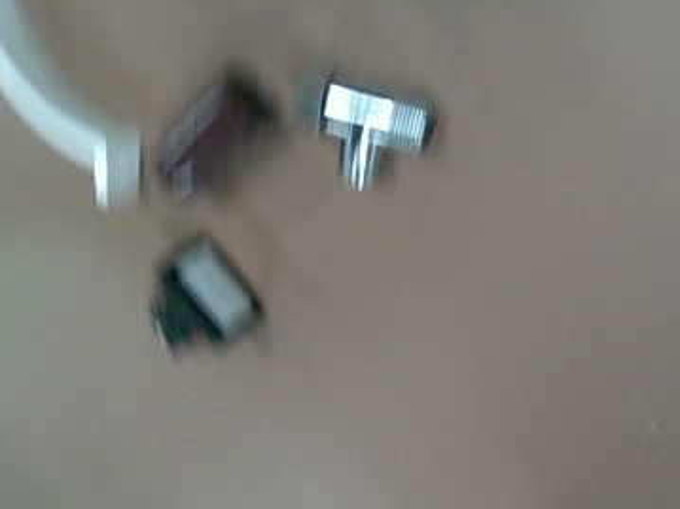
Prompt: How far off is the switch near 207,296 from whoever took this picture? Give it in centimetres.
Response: I'd say 37.2cm.

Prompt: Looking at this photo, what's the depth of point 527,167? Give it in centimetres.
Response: Roughly 30.2cm.

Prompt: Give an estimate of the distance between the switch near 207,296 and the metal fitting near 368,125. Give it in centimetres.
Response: They're about 12.1cm apart.

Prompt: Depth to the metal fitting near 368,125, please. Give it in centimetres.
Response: 31.3cm, roughly.

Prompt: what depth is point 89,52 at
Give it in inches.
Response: It's 15.1in away.

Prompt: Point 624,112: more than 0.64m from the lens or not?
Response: No

